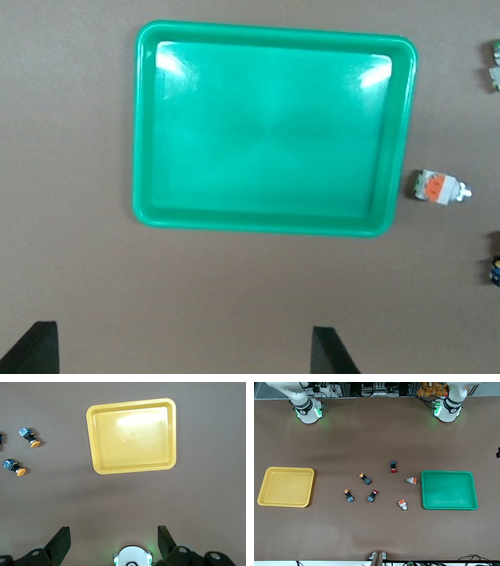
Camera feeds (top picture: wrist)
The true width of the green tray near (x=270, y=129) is 34cm.
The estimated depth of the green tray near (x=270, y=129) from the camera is 55cm.
